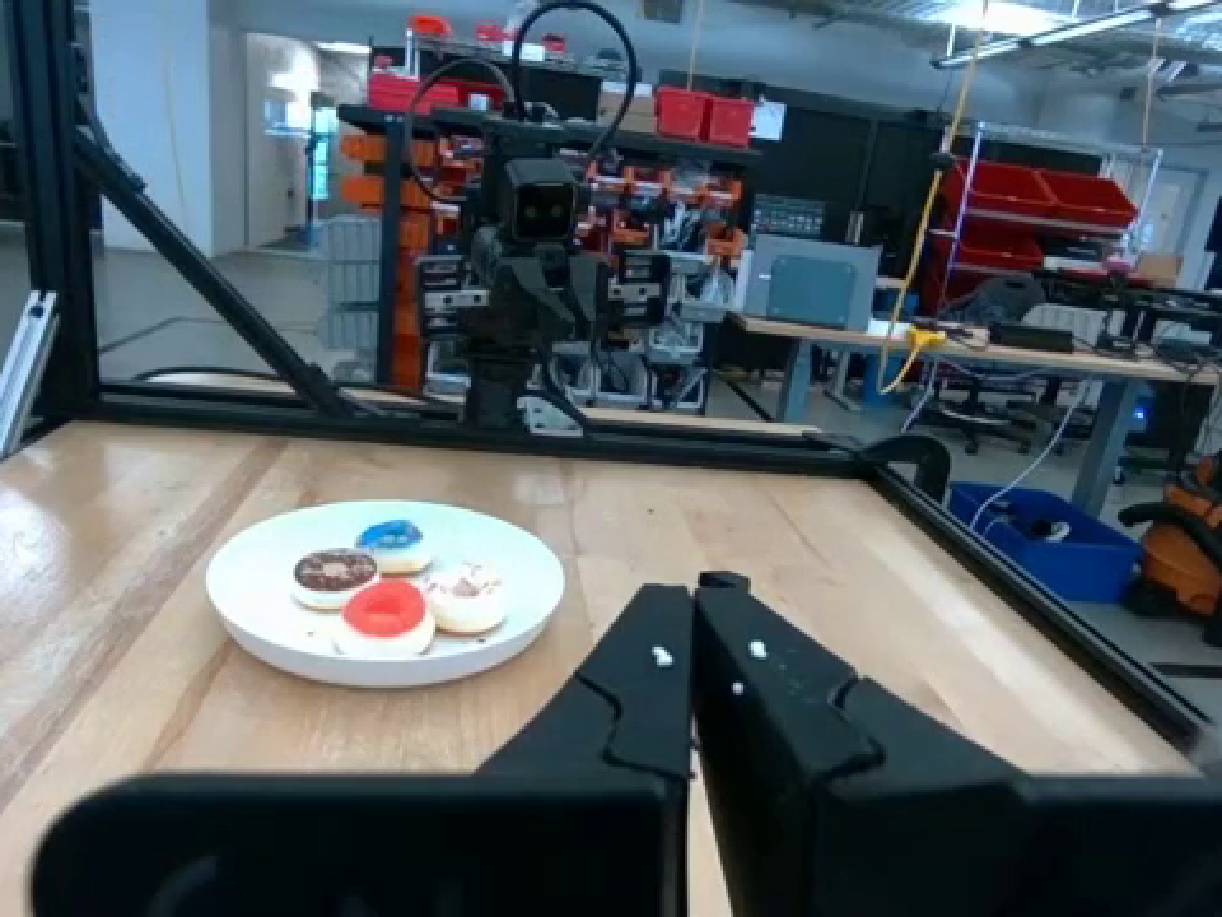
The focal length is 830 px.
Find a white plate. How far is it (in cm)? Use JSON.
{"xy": [283, 632], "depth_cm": 41.4}
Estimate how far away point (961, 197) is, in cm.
324.2
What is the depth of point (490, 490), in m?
0.674
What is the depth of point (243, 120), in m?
4.912
